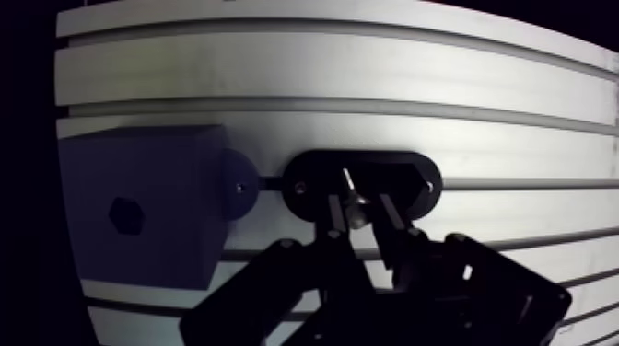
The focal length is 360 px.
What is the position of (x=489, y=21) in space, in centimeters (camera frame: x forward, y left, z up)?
(20.6, -13.7, 11.0)

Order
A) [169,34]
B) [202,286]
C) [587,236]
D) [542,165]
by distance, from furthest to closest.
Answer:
[587,236] > [542,165] > [169,34] > [202,286]

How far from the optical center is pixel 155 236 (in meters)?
0.155

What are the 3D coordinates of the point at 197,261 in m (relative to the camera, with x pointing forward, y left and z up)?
(0.158, 0.046, -0.040)

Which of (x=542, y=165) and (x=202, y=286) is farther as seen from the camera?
(x=542, y=165)

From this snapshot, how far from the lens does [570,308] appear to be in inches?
10.33

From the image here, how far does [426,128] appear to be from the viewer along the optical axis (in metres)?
0.220

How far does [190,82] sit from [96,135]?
2.87 inches

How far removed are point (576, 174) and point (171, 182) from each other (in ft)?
0.998

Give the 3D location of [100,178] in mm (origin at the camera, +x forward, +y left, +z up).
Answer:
(148, 92, -1)

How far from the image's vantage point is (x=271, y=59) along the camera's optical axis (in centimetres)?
20.8

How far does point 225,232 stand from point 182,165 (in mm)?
72

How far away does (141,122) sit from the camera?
0.213m

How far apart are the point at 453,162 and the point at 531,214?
92mm

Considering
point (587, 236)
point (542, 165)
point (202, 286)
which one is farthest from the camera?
point (587, 236)

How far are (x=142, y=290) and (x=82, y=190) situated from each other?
11.8cm

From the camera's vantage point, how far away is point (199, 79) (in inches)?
8.21

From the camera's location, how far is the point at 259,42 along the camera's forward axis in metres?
0.206

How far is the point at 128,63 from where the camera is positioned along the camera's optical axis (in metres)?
0.204

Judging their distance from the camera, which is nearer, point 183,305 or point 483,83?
point 483,83

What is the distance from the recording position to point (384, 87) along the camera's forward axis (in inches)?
8.42

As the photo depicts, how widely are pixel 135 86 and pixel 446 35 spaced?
21.0cm
